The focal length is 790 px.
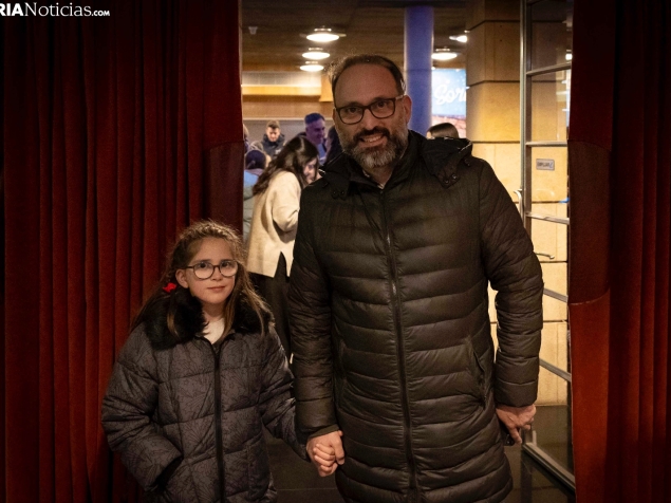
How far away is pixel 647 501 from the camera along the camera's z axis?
9.80 ft

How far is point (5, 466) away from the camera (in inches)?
117

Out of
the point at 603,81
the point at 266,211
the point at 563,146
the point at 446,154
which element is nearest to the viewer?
the point at 446,154

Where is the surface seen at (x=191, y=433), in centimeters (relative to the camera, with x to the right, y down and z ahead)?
(-41, 52, 226)

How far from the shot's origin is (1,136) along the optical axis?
9.41 feet

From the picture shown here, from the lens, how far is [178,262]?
94.3 inches

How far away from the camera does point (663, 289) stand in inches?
114

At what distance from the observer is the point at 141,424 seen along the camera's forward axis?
225cm

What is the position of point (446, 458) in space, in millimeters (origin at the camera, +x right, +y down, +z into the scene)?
(280, 521, 1976)

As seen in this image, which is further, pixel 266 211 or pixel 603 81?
pixel 266 211

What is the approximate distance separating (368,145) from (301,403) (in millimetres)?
716

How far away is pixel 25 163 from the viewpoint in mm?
2849

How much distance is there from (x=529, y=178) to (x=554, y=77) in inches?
19.2

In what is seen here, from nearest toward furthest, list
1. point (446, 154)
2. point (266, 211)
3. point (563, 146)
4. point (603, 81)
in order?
point (446, 154) → point (603, 81) → point (563, 146) → point (266, 211)

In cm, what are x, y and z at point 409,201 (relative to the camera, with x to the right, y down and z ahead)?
(19, -13, 198)

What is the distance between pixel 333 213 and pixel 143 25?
122cm

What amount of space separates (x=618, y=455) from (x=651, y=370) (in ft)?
1.17

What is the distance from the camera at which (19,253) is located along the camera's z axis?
2865mm

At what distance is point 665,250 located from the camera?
287 cm

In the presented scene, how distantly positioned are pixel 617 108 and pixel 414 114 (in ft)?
14.6

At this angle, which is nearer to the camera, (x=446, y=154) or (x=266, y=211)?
(x=446, y=154)

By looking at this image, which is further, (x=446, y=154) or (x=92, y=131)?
(x=92, y=131)

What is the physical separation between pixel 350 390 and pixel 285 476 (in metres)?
1.86
